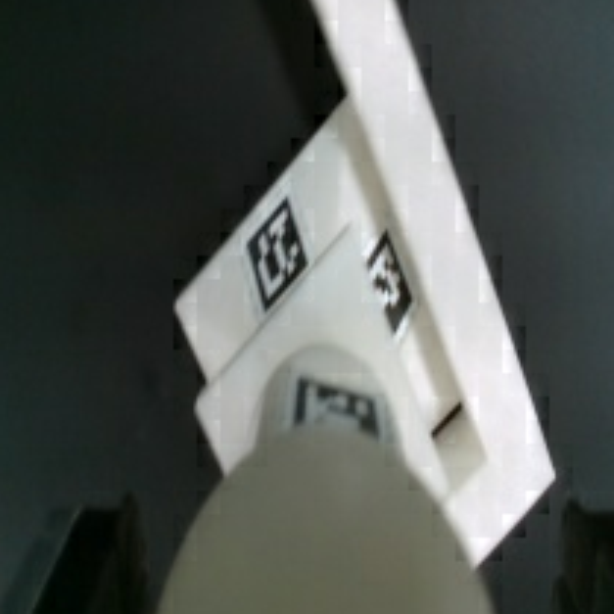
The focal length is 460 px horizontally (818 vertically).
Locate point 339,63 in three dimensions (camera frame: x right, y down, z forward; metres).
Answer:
(0.011, -0.048, 0.161)

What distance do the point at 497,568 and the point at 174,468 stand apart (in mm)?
152

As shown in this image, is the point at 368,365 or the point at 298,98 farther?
the point at 298,98

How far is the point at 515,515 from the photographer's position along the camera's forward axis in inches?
7.13

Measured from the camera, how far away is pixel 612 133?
0.189 m

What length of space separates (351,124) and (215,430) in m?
0.084

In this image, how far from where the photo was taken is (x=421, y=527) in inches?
2.93

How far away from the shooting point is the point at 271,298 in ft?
0.588

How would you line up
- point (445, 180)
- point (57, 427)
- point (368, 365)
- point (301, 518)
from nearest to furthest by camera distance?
point (301, 518) → point (368, 365) → point (445, 180) → point (57, 427)

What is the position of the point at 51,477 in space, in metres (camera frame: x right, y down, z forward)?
(-0.114, 0.043, 0.212)

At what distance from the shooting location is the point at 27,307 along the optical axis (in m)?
0.202

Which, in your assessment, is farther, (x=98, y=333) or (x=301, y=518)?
(x=98, y=333)

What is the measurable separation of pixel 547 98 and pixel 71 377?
212mm

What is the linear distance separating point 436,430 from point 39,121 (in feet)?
0.591

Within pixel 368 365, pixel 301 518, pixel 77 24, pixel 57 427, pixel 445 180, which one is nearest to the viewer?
pixel 301 518

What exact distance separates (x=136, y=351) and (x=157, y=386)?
0.012 m

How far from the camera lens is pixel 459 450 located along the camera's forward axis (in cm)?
18.9

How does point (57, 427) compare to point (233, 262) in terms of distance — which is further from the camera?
point (57, 427)

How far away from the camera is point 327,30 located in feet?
0.522

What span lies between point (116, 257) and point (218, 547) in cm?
14.3

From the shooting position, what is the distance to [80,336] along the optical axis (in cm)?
20.3

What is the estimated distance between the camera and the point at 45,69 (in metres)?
0.189

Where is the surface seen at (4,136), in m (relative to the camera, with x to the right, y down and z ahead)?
(-0.124, -0.039, 0.193)
